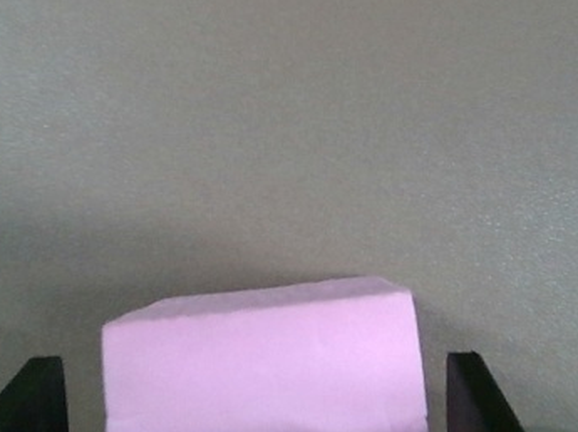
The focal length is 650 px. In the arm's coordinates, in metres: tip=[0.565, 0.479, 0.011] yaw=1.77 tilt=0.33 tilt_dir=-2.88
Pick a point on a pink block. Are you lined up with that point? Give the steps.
Pink block: at (258, 404)
Where the gripper would land: (257, 365)
Gap right in the picture: about 0.004 m
Gap up in the picture: about 0.000 m
Picture right, in the arm's axes = (cos(yaw), sin(yaw)) = (cos(1.77), sin(1.77)) = (-0.198, 0.980)
Picture up, in the arm's axes = (-sin(yaw), cos(yaw)) = (-0.980, -0.198)
Move = gap right * picture right + gap up * picture up = 0.004 * (-0.198, 0.980) + 0.000 * (-0.980, -0.198) = (-0.001, 0.004) m
New position = tip + move = (0.565, 0.479) + (-0.001, 0.004) = (0.564, 0.483) m
Length of the move = sqrt((-0.001)^2 + 0.004^2) = 0.004 m
Lined up (within 0.02 m)? 0.004 < 0.02, so yes
